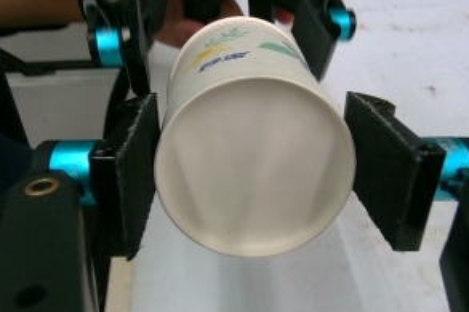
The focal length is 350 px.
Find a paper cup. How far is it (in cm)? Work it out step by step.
Pixel: (255, 159)
Opposite edges: (159, 194), (323, 93)
Apparent size = √((323 − 159)² + (194 − 93)²) = 193 px
Real size ≈ 4.8 cm
Distance from the camera = focal length × real size / apparent size = 350 × 4.8 / 193 = 8.7 cm
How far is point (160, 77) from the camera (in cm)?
34.6
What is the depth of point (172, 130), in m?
0.09
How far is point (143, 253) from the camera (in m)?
0.21
